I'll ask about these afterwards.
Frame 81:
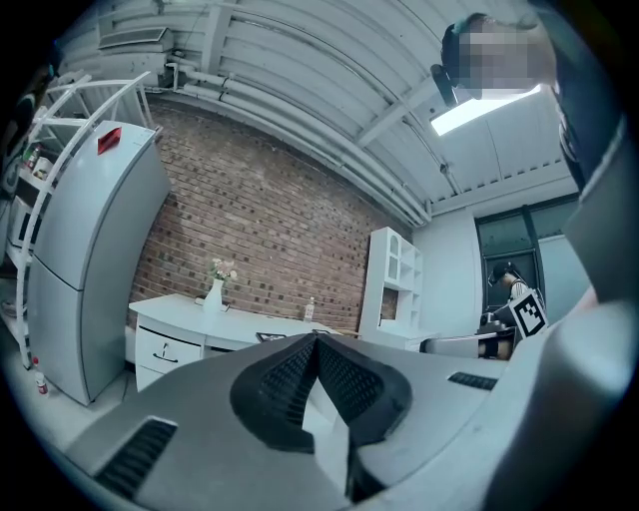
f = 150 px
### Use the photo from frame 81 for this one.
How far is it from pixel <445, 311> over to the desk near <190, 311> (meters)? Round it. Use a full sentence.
A straight line from pixel <445, 311> to the desk near <190, 311> would be 2.82 m long.

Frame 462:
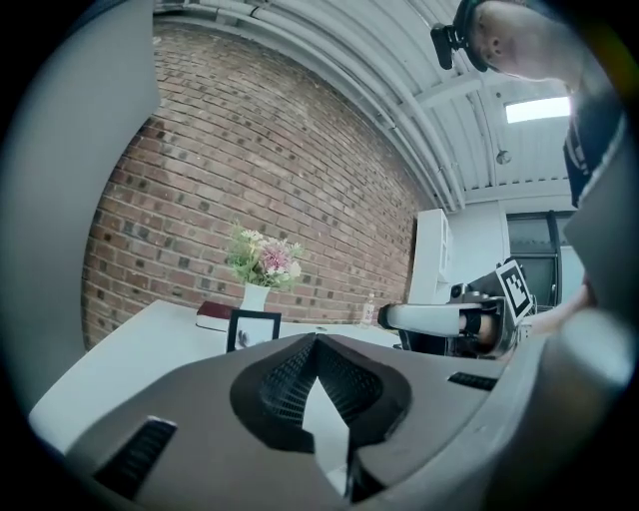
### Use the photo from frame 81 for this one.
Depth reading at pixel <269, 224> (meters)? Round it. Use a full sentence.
The depth of pixel <269, 224> is 1.31 m.

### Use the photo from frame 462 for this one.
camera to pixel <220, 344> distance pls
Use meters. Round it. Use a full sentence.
Relative to the camera, pixel <220, 344> sits at a depth of 0.34 m.

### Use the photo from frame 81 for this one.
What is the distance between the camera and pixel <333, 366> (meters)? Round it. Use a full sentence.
In camera coordinates, pixel <333, 366> has a depth of 0.08 m.

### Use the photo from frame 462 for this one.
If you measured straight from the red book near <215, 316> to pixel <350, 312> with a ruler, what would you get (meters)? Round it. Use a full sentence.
The red book near <215, 316> and pixel <350, 312> are 0.80 m apart.

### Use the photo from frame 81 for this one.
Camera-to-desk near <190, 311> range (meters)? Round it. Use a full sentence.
The desk near <190, 311> lies at roughly 0.62 m from the camera.

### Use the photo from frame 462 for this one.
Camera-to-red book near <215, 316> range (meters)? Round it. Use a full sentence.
The red book near <215, 316> has a depth from the camera of 0.41 m.

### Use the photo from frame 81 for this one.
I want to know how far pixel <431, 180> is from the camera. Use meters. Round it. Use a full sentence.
Seen from the camera, pixel <431, 180> lies at a depth of 1.94 m.

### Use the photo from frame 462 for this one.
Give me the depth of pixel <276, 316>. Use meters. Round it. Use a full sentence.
The camera's distance to pixel <276, 316> comes out to 0.32 m.

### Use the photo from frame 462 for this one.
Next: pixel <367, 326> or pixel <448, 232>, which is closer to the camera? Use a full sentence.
Of pixel <448, 232> and pixel <367, 326>, the one nearer the lens is pixel <367, 326>.

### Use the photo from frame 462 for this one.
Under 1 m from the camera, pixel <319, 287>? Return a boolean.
True

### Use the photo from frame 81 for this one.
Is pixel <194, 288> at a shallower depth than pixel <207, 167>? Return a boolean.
True

